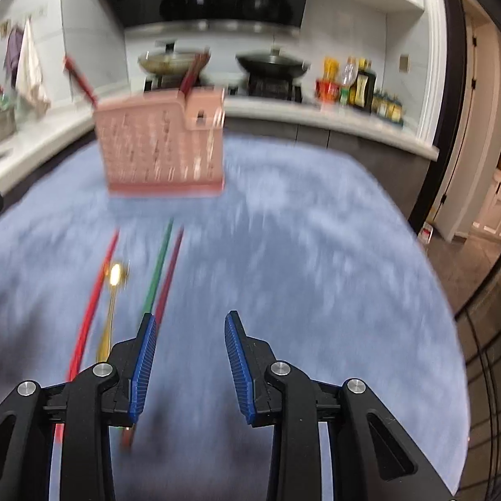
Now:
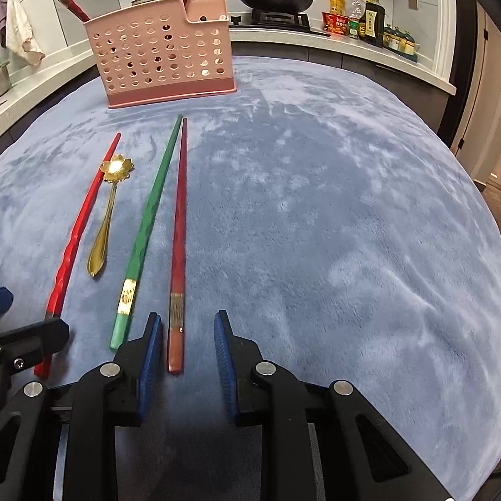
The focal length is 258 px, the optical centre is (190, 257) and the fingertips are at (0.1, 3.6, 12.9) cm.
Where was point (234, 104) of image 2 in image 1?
[220, 209]
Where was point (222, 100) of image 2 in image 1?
[209, 204]
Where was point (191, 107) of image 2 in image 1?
[182, 209]
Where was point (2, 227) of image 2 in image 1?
[14, 306]
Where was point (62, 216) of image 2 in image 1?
[70, 312]
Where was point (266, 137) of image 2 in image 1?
[242, 253]
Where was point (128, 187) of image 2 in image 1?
[125, 294]
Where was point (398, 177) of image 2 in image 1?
[352, 290]
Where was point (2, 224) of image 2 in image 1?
[14, 304]
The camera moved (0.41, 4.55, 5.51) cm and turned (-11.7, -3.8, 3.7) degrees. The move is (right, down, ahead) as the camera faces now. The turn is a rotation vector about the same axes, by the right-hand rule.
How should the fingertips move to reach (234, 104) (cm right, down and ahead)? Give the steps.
In image 1: (220, 209)
Lens distortion: too large to triangulate
Depth ≈ 25.2 cm
Right of the camera ≈ 5.0 cm
Down from the camera ≈ -17.2 cm
Offset = (right, down, depth) - fingertips = (5.0, -17.2, 25.2) - (0.1, 3.6, 12.9) = (4.9, -20.8, 12.3) cm
Is that point where the fingertips would close? no
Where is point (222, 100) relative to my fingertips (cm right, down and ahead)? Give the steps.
In image 1: (209, 204)
Lens distortion: too large to triangulate
Depth ≈ 26.4 cm
Right of the camera ≈ 3.8 cm
Down from the camera ≈ -18.6 cm
Offset = (right, down, depth) - fingertips = (3.8, -18.6, 26.4) - (0.1, 3.6, 12.9) = (3.7, -22.2, 13.5) cm
Is that point where the fingertips would close? no
